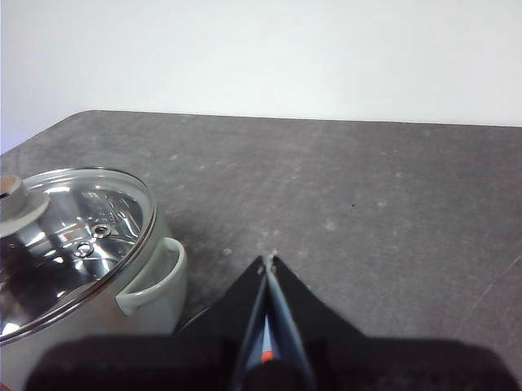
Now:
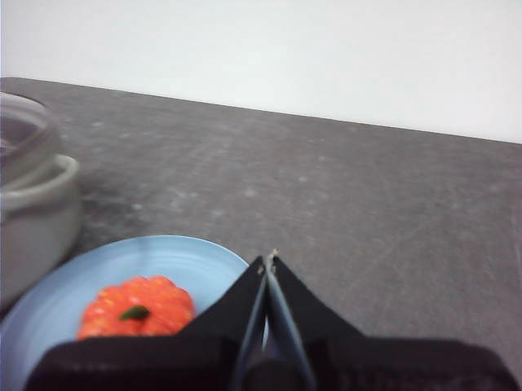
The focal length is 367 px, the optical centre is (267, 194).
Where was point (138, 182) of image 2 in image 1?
[222, 222]
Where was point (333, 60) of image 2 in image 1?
[401, 62]
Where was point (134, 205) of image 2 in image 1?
[224, 250]
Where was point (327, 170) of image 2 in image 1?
[407, 190]
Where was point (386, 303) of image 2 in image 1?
hidden
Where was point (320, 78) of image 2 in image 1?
[387, 82]
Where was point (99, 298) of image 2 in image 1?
hidden
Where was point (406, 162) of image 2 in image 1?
[493, 171]
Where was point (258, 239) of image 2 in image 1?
[347, 282]
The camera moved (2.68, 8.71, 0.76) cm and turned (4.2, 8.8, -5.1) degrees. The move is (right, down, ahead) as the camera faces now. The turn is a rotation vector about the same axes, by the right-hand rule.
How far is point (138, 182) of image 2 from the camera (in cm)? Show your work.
In image 1: (222, 222)
Lens distortion: small
Corrected for the turn = (222, 222) rotated by (-4.2, -8.8, 5.1) degrees = (159, 244)
Parallax in y = 244 − 182 = 62 px
Pixels from centre = 244 − 194 = 50 px
Depth = (focal length × move down − pixels from centre × move ahead) ÷ parallax = (367 × 8.71 − 50 × 0.76) ÷ 62 = (3196.57 − 38) ÷ 62 = 3158.57 ÷ 62 = 50.9 cm
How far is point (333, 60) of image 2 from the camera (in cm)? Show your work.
In image 1: (401, 62)
Lens distortion: small
Corrected for the turn = (401, 62) rotated by (-4.2, -8.8, 5.1) degrees = (347, 106)
Parallax in y = 106 − 60 = 46 px
Pixels from centre = 106 − 194 = -88 px
Depth = (focal length × move down − pixels from centre × move ahead) ÷ parallax = (367 × 8.71 − (-88) × 0.76) ÷ 46 = (3196.57 − (-66.88)) ÷ 46 = 3263.45 ÷ 46 = 70.9 cm
